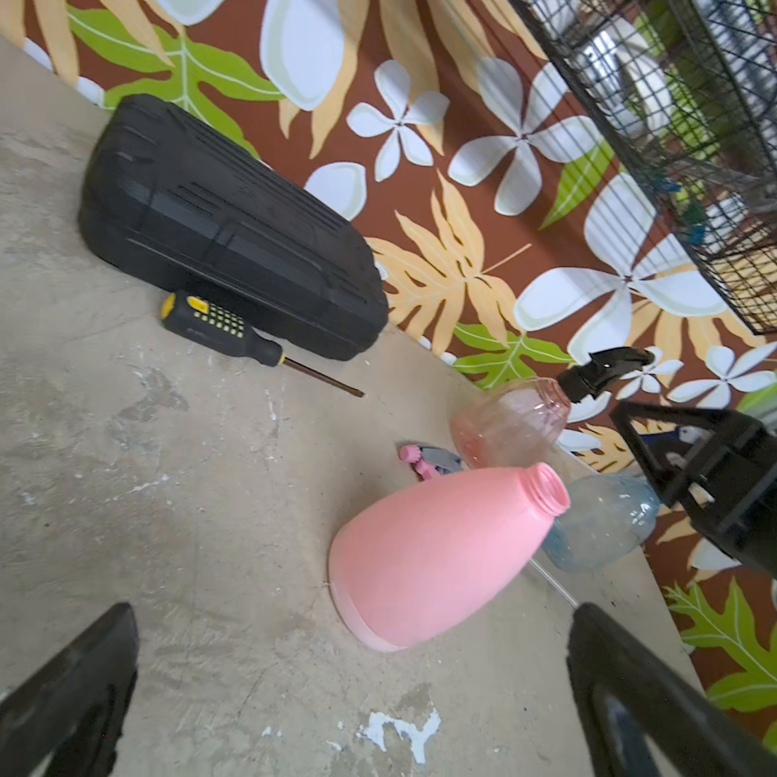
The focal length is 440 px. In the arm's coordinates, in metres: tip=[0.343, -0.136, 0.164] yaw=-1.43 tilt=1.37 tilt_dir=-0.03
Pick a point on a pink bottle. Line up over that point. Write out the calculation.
Pink bottle: at (435, 552)
Where the gripper would land: (111, 751)
Error right in the image ≈ 0.112 m
Error up in the image ≈ 0.082 m
Image right, in the arm's axes = (cos(yaw), sin(yaw)) = (cos(-1.43), sin(-1.43)) = (0.140, -0.990)
Image up, in the arm's axes = (-sin(yaw), cos(yaw)) = (0.990, 0.140)
Move = error right × image right + error up × image up = 0.112 × (0.140, -0.990) + 0.082 × (0.990, 0.140) = (0.097, -0.099) m
New position = tip + move = (0.343, -0.136) + (0.097, -0.099) = (0.440, -0.235) m
Length of the move = √(0.097² + (-0.099)²) = 0.139 m
Lined up to begin with (within 0.02 m)? 0.139 ≥ 0.02, so no
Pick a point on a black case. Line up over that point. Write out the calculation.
Black case: at (234, 230)
Where the gripper would land: (111, 751)
Error right in the image ≈ -0.048 m (as if seen from straight overhead; perspective puts the point's pixel right of the landing spot)
Error up in the image ≈ 0.255 m
Image right, in the arm's axes = (cos(yaw), sin(yaw)) = (cos(-1.43), sin(-1.43)) = (0.140, -0.990)
Image up, in the arm's axes = (-sin(yaw), cos(yaw)) = (0.990, 0.140)
Move = error right × image right + error up × image up = -0.048 × (0.140, -0.990) + 0.255 × (0.990, 0.140) = (0.246, 0.083) m
New position = tip + move = (0.343, -0.136) + (0.246, 0.083) = (0.589, -0.053) m
Length of the move = √(0.246² + 0.083²) = 0.260 m
Lined up to begin with (within 0.02 m)? 0.260 ≥ 0.02, so no
